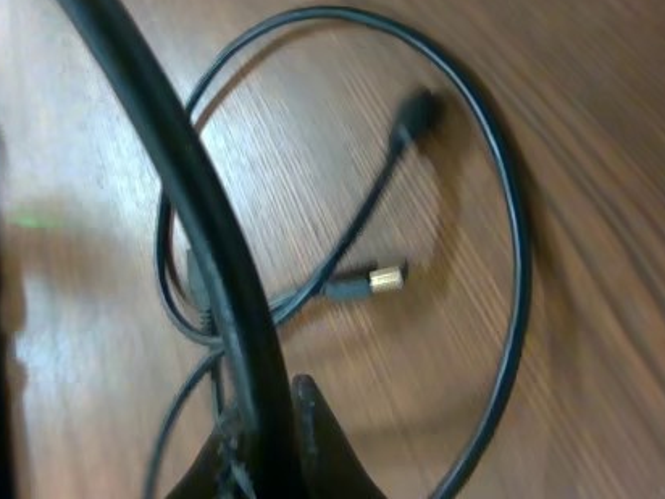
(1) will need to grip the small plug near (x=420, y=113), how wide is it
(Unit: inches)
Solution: approximately 0.6 in
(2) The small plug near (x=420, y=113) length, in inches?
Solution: approximately 0.9 in
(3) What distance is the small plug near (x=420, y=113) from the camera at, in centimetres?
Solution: approximately 20.3 cm
